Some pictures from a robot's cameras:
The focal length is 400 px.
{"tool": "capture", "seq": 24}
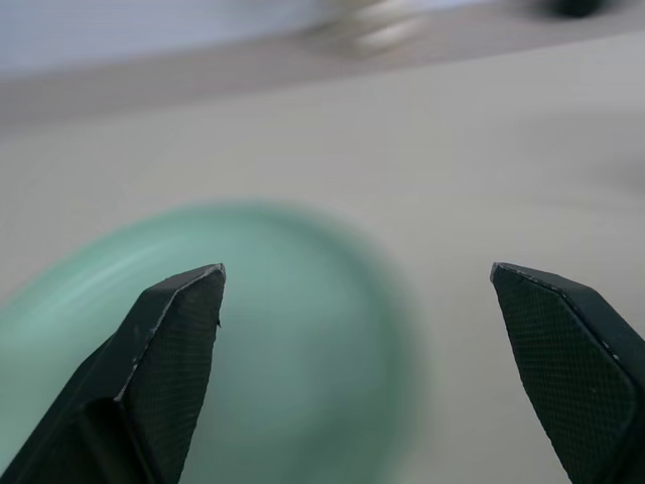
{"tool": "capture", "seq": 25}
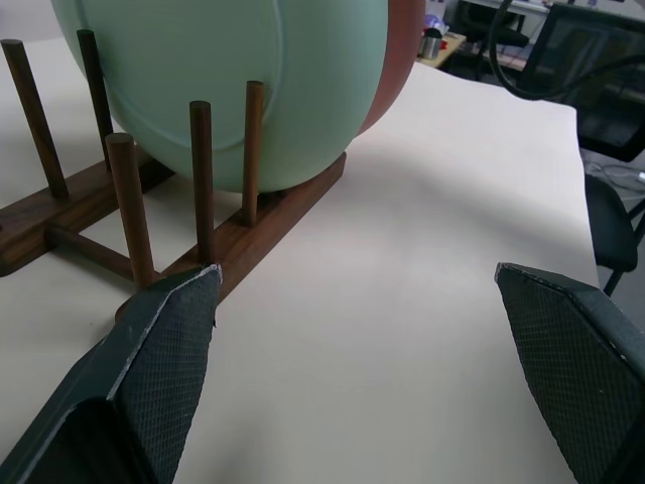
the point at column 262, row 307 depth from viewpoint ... 8.0 in
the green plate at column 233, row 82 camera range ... 7.4 in
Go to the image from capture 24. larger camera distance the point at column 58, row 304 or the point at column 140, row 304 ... The point at column 58, row 304
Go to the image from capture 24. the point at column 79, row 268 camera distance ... 8.8 in
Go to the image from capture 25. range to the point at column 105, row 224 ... 9.1 in
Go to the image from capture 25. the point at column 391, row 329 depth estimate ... 8.1 in
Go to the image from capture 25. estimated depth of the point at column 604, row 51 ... 44.4 in
